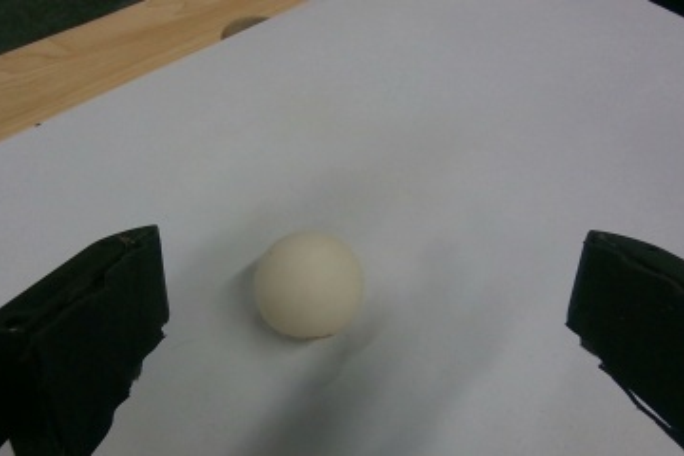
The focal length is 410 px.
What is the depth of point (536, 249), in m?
0.194
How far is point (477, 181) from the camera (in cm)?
21.3
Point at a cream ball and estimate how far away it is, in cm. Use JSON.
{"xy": [308, 285], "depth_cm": 13.8}
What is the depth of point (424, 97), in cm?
24.4
